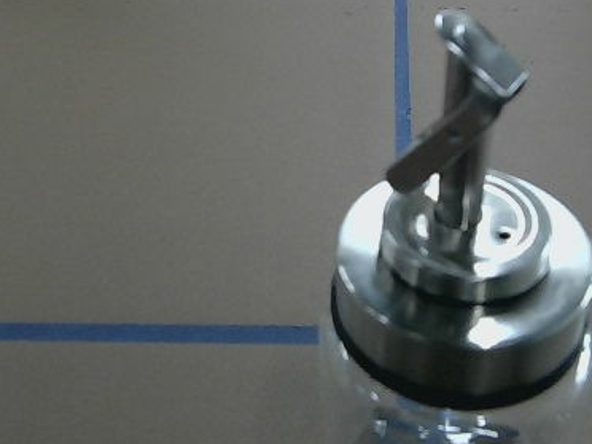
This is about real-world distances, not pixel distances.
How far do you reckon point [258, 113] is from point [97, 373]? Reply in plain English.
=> About 20.0 cm.
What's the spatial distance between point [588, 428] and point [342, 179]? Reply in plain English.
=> Around 18.8 cm, point to point.
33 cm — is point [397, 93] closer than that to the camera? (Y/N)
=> N
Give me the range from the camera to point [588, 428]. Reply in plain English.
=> Estimated at 29.4 cm.
